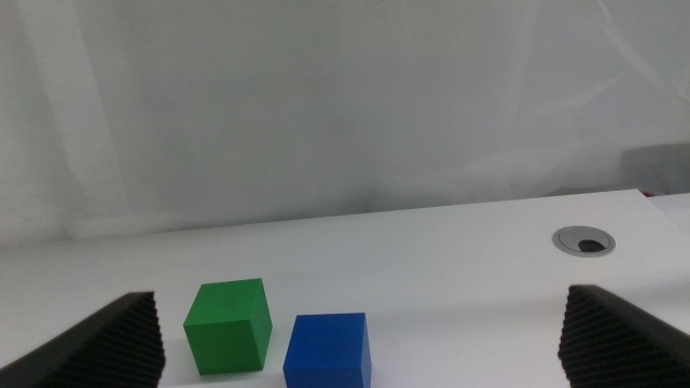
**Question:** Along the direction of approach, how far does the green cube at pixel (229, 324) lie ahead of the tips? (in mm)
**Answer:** Approximately 200 millimetres.

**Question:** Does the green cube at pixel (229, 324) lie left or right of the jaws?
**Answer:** Left.

